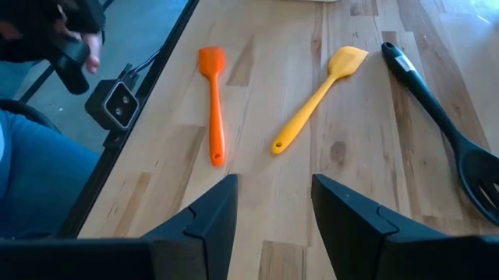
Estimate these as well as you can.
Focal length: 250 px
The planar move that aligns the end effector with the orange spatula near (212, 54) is 7.2 cm to the left and 4.3 cm up.
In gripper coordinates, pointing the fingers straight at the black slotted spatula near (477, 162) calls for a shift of 20.3 cm to the right and 4.8 cm down.
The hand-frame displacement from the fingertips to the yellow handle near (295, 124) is 3.6 cm to the right, 2.9 cm down and 17.9 cm forward.
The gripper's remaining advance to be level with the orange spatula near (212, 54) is 29.3 cm.
